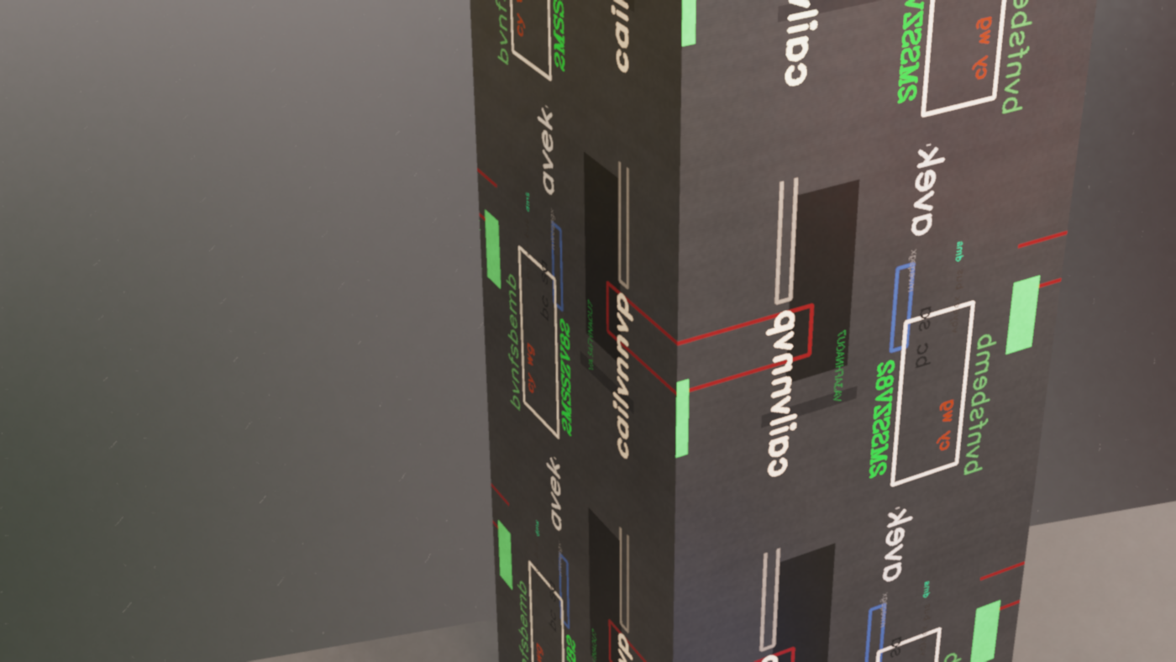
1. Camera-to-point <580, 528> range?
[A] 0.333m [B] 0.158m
A
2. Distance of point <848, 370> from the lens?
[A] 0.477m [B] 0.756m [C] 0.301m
C
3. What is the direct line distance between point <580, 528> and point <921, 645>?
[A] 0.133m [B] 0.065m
B
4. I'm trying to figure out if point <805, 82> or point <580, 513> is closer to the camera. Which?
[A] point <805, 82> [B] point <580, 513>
A
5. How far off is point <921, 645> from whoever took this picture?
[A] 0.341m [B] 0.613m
A
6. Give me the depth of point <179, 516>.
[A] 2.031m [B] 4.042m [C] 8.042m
A
